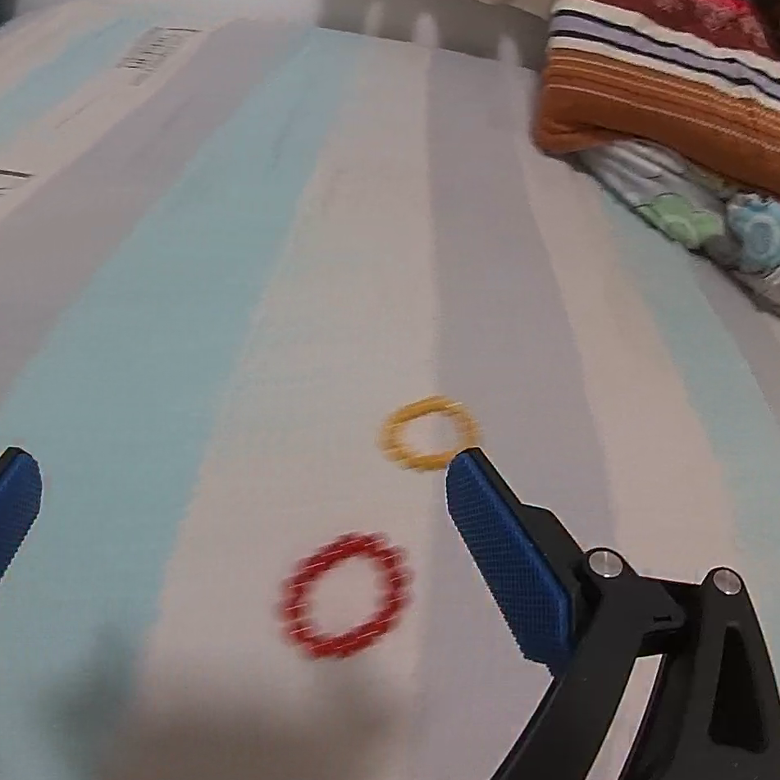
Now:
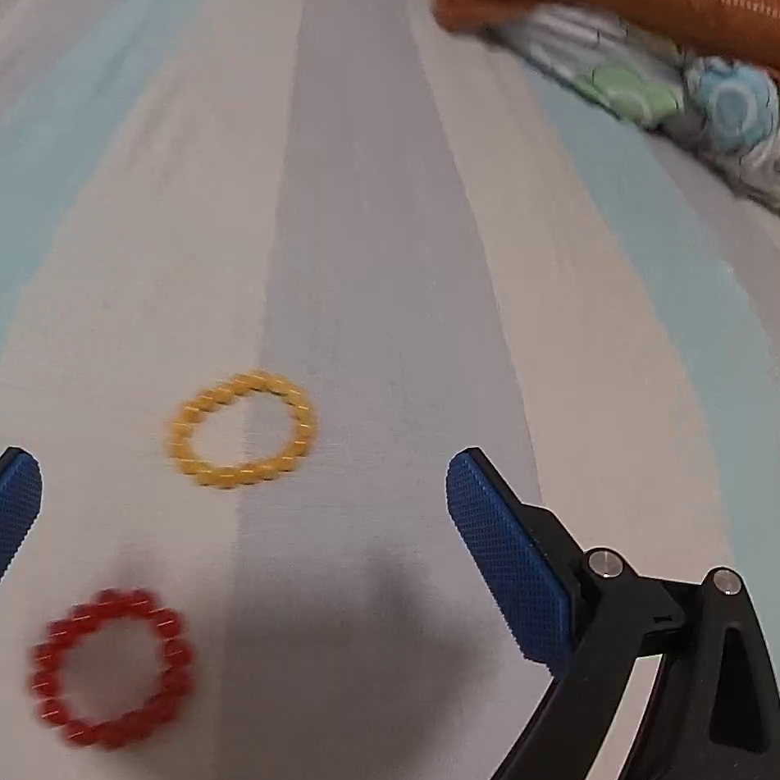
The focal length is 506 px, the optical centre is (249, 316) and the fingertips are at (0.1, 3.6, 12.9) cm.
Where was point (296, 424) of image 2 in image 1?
[461, 435]
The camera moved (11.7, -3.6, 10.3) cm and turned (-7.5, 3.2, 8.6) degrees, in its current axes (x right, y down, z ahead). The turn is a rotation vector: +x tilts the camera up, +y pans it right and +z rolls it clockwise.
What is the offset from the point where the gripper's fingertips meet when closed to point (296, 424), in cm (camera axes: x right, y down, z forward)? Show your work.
Same point in image 1: (461, 435)
Lens distortion: too large to triangulate
Depth by eye ≈ 23.6 cm
Right of the camera = (x - centre x) * depth / focal length = (296 - 249) * 23.6 / 506 = 2.2 cm
Down from the camera = (y - centre y) * depth / focal length = (424 - 316) * 23.6 / 506 = 5.0 cm
From the fingertips = (right, down, depth) - fingertips = (2.2, 5.0, 23.6) - (0.1, 3.6, 12.9) = (2.1, 1.4, 10.7) cm
Would closing now pinch that exact spot? no
